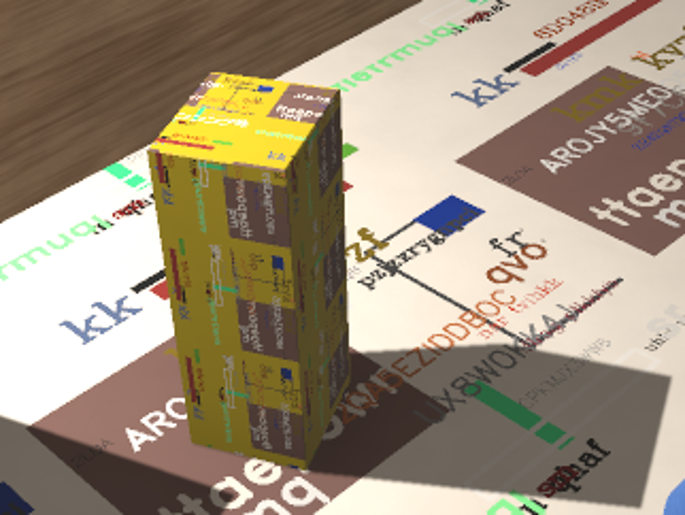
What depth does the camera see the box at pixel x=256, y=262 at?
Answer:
61.5 cm
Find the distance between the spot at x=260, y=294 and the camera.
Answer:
62.7 cm
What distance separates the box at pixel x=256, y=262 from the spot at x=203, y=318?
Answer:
5.5 cm
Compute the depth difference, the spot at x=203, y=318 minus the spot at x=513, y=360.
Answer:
-11.5 cm
